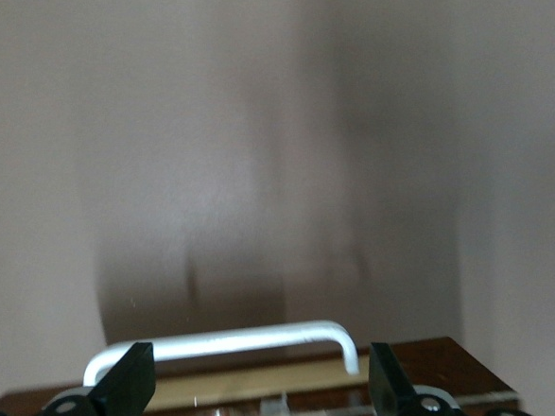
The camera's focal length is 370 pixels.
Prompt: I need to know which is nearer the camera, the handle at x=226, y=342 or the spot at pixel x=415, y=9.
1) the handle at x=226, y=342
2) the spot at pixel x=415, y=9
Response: 1

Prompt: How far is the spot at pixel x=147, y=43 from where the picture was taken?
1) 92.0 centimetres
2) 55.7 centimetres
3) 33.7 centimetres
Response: 3

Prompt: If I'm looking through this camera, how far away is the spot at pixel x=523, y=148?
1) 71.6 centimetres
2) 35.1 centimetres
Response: 2

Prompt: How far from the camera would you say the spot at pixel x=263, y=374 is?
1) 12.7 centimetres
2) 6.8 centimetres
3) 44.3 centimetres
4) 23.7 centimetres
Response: 4

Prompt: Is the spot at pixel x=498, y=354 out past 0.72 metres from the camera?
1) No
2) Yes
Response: 1

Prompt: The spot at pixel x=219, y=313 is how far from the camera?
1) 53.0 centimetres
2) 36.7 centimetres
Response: 2

